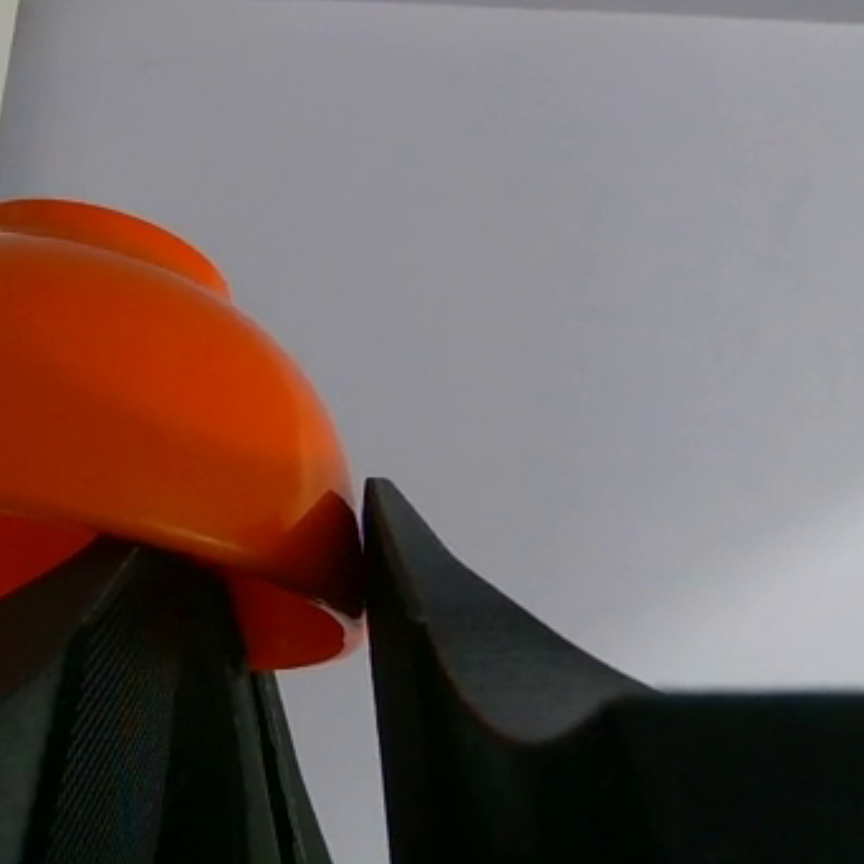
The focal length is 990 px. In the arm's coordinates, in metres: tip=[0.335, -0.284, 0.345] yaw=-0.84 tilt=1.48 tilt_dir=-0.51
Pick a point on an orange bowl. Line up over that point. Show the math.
Orange bowl: pixel (21, 385)
Going straight down, the gripper lands: left of the image
Offset right in the image ~ -0.031 m, ignoring height (the point only appears right of the landing spot because of the viewpoint)
Offset up in the image ~ 0.036 m
Image right, in the arm's axes = (cos(yaw), sin(yaw)) = (cos(-0.84), sin(-0.84)) = (0.667, -0.745)
Image up, in the arm's axes = (-sin(yaw), cos(yaw)) = (0.745, 0.667)
Move = offset right * image right + offset up * image up = -0.031 * (0.667, -0.745) + 0.036 * (0.745, 0.667) = (0.006, 0.047) m
Target = tip + move = (0.335, -0.284) + (0.006, 0.047) = (0.341, -0.237) m
Length of the move = sqrt(0.006**2 + 0.047**2) = 0.047 m
Lined up before the move (within 0.02 m)? 0.047 >= 0.02, so no
